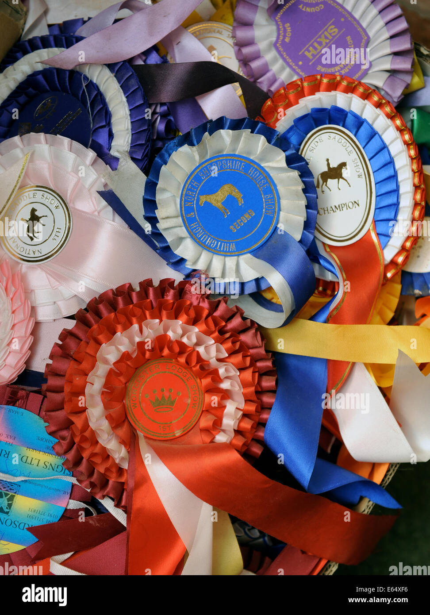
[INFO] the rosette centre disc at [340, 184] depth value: 51.4 centimetres
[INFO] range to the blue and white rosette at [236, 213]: 49.1 centimetres
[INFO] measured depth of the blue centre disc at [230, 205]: 49.1 centimetres
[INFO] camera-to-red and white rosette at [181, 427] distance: 47.7 centimetres
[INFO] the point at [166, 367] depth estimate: 48.0 centimetres
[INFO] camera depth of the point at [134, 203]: 50.2 centimetres
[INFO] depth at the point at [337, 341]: 49.2 centimetres
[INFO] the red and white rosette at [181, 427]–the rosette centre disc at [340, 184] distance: 17.7 centimetres
